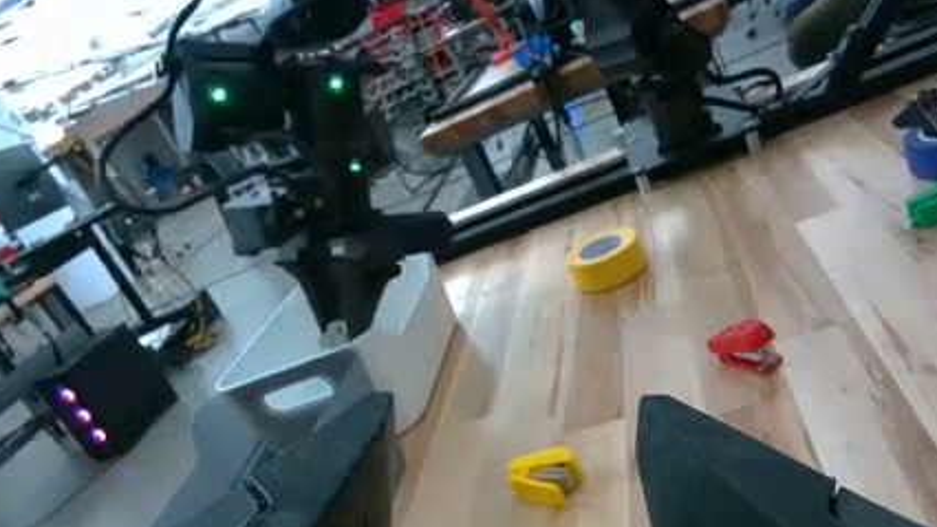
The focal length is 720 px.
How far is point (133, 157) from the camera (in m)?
4.575
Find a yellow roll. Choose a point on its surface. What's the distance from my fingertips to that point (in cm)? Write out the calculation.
Where the fingertips would meet: pixel (530, 441), depth ≈ 11.0 cm
Yellow roll: pixel (602, 261), depth ≈ 56.2 cm
Forward = object depth - fingertip depth = 56.2 - 11.0 = 45.2 cm
Right of the fingertips ≈ 9.9 cm
Down from the fingertips ≈ -6.2 cm
Distance = sqrt(forward^2 + right^2 + down^2) = sqrt(45.2^2 + 9.9^2 + (-6.2)^2) = 46.7 cm
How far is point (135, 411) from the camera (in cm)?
347.8
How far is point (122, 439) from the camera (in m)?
3.405
